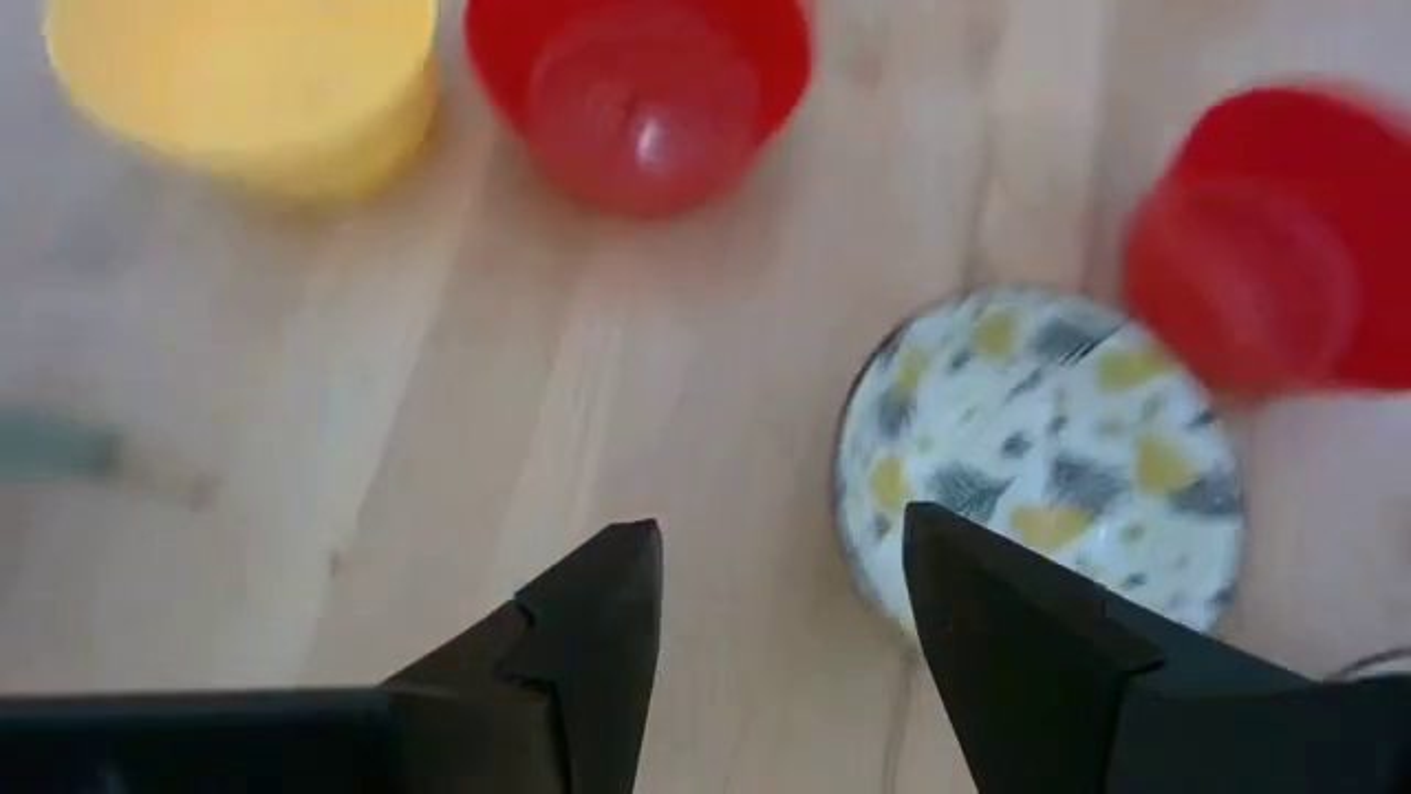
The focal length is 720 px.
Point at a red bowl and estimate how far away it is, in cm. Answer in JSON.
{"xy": [644, 89], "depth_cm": 27.6}
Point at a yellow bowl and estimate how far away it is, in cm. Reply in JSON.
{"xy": [272, 91], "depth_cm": 25.9}
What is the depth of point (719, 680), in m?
0.229
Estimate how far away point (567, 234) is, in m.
0.263
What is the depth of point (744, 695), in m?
0.228
